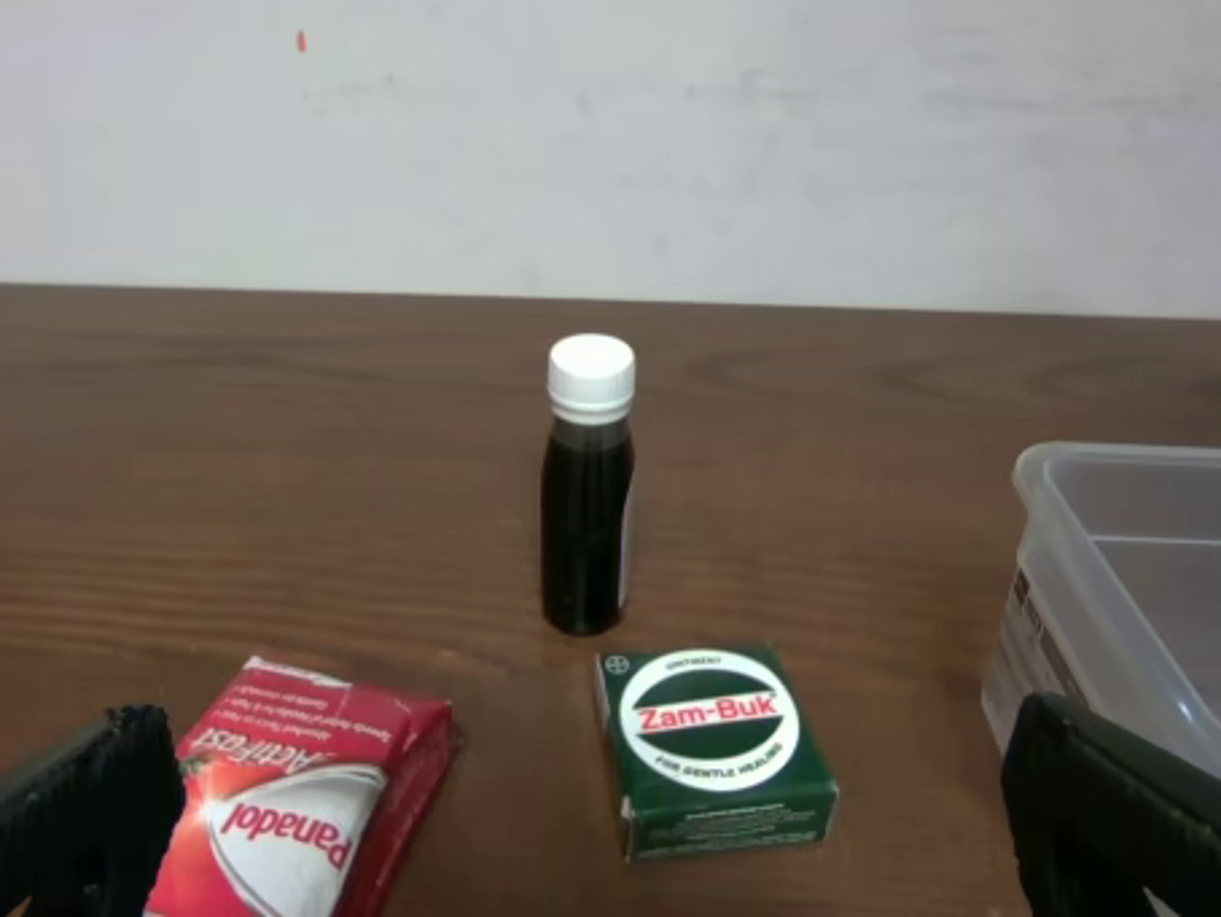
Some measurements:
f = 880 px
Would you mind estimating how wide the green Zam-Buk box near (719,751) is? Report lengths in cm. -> 6.4 cm
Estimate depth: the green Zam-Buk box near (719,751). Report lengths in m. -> 0.266 m
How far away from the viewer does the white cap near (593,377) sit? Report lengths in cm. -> 28.7 cm
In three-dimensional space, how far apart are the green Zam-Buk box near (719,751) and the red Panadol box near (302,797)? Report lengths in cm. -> 12.2 cm
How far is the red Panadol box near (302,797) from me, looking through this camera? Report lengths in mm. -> 238 mm
